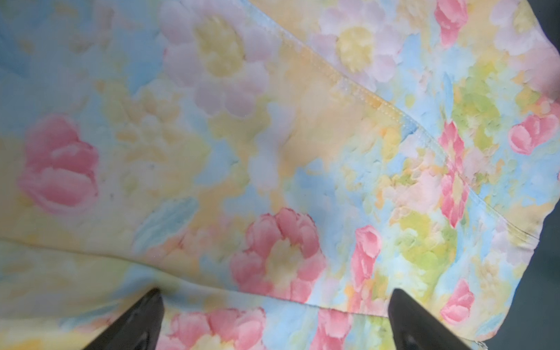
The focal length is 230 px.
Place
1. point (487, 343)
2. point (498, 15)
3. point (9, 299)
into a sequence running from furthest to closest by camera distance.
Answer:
point (487, 343)
point (498, 15)
point (9, 299)

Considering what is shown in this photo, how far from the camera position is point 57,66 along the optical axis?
0.085 meters

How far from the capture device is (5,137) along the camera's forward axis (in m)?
0.082

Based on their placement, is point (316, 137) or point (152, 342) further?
point (316, 137)

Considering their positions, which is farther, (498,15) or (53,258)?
(498,15)

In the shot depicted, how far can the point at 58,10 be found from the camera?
0.274 ft

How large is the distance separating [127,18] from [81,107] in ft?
0.123

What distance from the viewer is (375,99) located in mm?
128

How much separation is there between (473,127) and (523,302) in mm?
164

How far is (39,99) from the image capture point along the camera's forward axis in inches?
3.31

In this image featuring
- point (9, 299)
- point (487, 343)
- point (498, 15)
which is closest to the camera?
point (9, 299)

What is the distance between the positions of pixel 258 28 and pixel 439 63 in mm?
113

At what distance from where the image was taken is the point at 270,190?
0.378 feet

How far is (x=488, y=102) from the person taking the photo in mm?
160

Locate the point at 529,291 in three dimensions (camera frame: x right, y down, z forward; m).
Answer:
(0.218, 0.096, 0.206)

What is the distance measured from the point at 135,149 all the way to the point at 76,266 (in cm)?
4.9

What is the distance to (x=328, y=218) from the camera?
12.7 centimetres

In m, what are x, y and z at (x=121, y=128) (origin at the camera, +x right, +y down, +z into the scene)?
(-0.065, -0.018, 0.094)

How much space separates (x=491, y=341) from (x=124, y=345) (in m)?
0.271

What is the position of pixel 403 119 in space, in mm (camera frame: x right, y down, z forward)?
(71, -30, 135)

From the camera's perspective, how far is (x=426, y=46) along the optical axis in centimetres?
13.7

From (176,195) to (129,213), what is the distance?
20 mm

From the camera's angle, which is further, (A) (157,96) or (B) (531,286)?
(B) (531,286)
